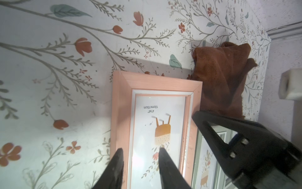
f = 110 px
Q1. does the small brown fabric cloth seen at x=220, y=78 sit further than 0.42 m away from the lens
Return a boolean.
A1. False

